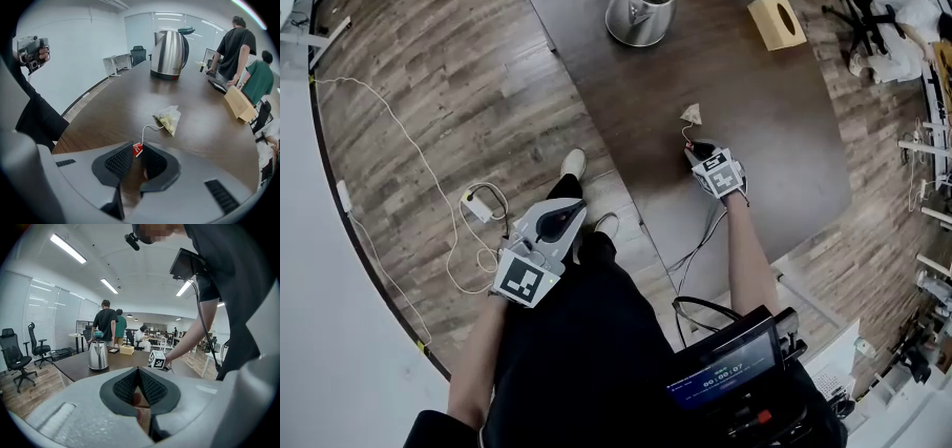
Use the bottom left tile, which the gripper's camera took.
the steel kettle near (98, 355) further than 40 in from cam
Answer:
no
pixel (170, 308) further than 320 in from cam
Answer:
no
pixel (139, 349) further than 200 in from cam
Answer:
no
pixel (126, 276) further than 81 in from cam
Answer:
yes
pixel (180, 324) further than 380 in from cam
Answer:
no
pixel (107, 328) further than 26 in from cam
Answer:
yes
